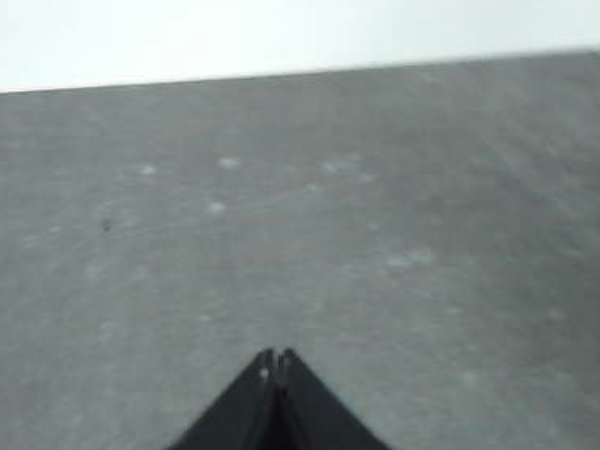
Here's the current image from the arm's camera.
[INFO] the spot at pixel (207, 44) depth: 699 mm
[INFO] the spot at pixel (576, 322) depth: 400 mm
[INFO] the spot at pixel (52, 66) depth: 684 mm
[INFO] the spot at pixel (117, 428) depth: 330 mm
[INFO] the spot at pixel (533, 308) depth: 411 mm
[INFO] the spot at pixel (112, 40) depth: 682 mm
